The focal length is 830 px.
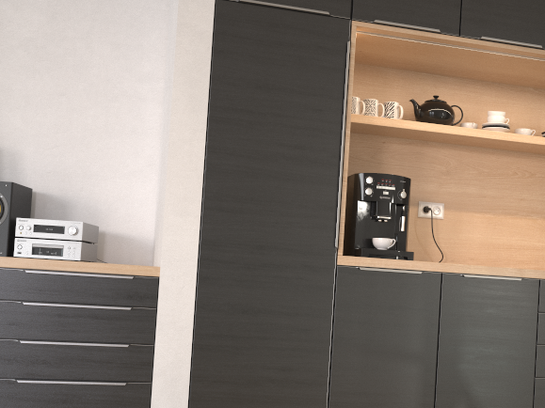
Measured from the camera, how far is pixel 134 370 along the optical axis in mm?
3438

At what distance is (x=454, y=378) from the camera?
3.71 metres

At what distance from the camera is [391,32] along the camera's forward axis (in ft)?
12.5

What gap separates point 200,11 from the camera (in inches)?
142

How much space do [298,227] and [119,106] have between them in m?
1.13

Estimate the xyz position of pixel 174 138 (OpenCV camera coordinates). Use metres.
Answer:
(-0.40, -0.27, 3.54)

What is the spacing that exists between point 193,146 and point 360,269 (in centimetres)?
89

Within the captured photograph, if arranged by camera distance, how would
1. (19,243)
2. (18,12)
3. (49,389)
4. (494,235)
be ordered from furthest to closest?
1. (494,235)
2. (18,12)
3. (19,243)
4. (49,389)

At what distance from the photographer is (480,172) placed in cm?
446

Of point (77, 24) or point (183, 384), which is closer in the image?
point (183, 384)

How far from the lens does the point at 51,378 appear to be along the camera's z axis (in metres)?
3.37

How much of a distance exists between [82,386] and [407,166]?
6.57ft

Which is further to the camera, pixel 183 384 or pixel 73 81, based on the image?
pixel 73 81

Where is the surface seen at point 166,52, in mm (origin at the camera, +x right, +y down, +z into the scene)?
(-512, -735, 4178)

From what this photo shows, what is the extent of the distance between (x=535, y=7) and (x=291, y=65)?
1.24m

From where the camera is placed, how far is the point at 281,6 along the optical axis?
367 cm

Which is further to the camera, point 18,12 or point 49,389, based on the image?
point 18,12

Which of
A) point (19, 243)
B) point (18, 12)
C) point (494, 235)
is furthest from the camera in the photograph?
point (494, 235)

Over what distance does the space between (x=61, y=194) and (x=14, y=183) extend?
1.07 feet

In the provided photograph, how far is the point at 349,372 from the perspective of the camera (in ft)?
11.9

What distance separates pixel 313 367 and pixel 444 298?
0.68 metres

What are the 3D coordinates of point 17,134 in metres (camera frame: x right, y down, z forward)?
(-1.17, -0.32, 4.01)

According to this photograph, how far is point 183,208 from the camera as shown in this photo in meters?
3.53
